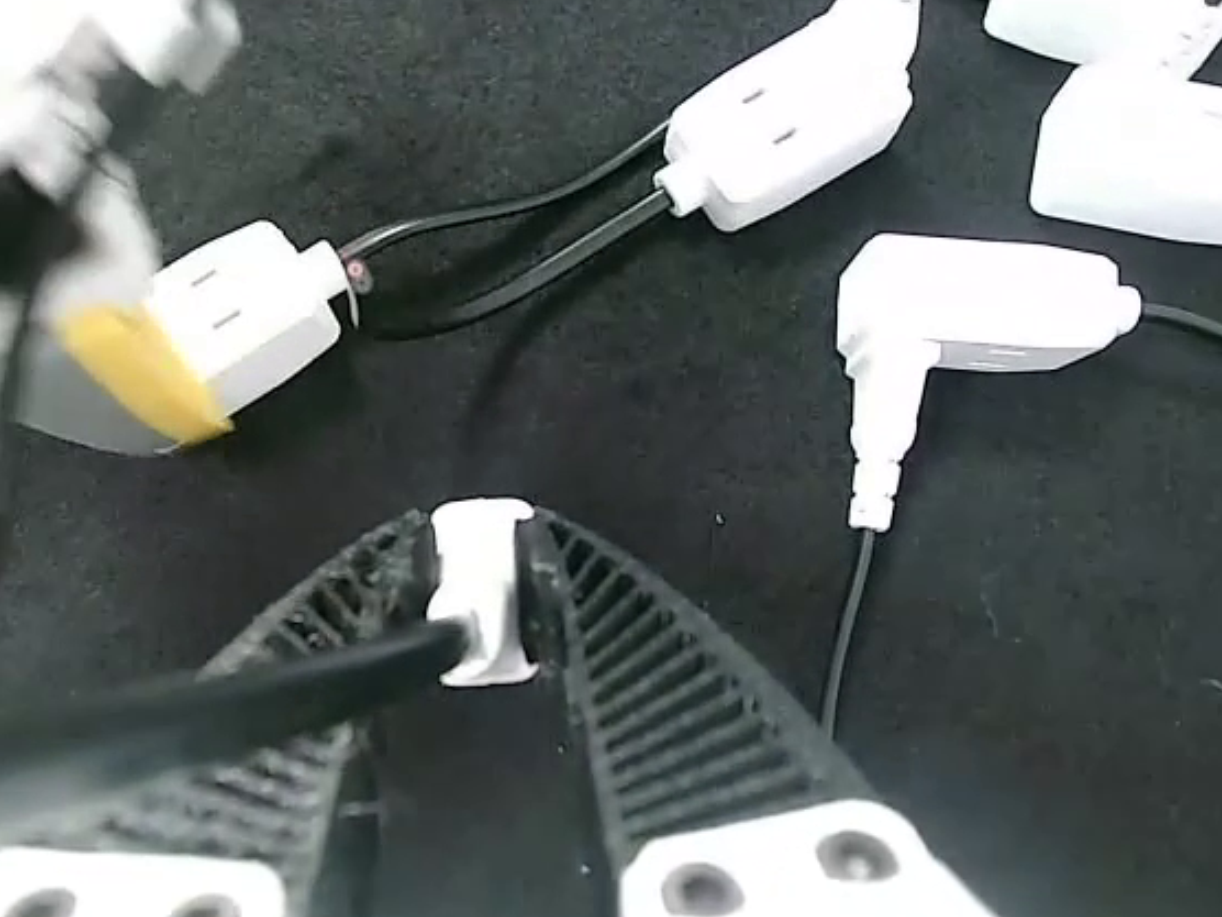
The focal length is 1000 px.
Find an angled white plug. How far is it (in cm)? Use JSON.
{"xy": [818, 102], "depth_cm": 21.6}
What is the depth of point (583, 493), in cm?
21.1
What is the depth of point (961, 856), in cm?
18.8
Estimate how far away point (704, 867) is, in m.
0.077
